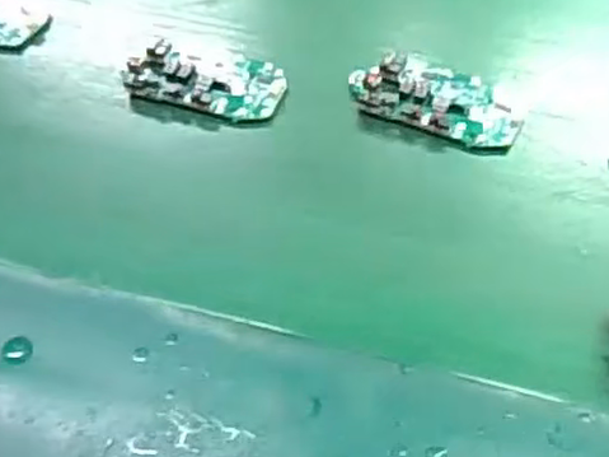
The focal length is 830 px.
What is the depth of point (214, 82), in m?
0.473
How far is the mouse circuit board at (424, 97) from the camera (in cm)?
46.4
